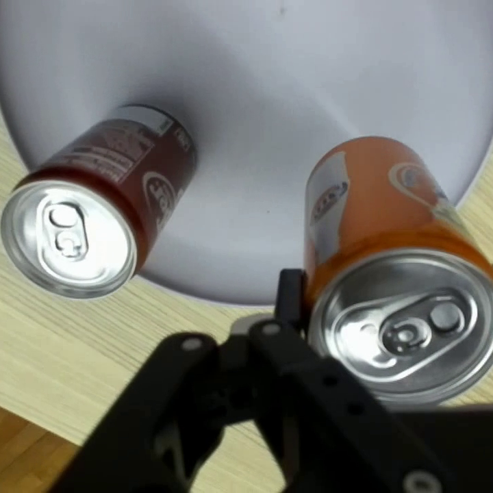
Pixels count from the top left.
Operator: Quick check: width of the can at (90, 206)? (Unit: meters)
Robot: Approximately 0.052 meters
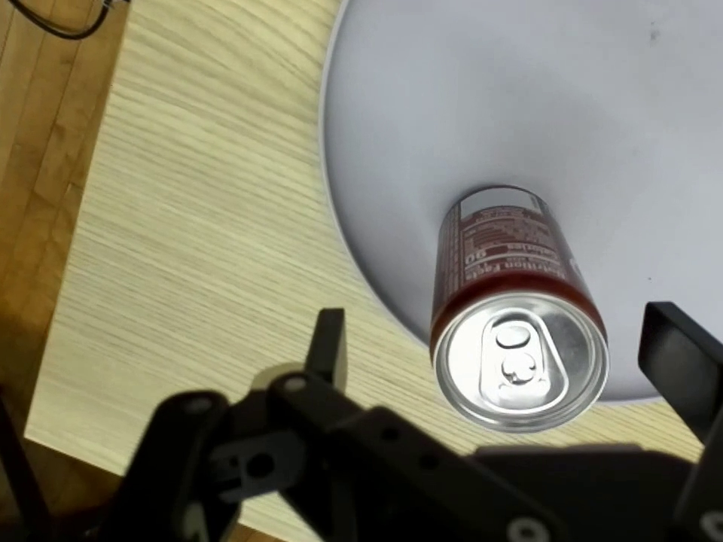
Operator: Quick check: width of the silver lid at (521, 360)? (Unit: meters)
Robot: Approximately 0.054 meters
